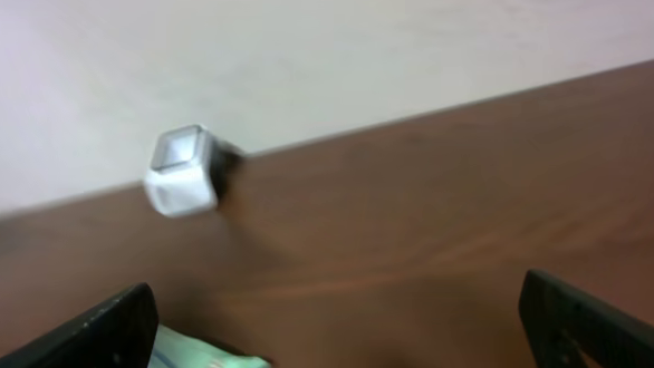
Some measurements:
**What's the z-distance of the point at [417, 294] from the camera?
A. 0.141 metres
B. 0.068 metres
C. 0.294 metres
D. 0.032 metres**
C.

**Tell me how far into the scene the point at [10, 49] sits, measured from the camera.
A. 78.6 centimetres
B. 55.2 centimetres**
B.

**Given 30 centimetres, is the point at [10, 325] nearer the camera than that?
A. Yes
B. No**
B.

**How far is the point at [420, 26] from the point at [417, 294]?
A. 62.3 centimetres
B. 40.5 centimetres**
B.

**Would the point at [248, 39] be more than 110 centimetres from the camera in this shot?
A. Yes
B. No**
B.

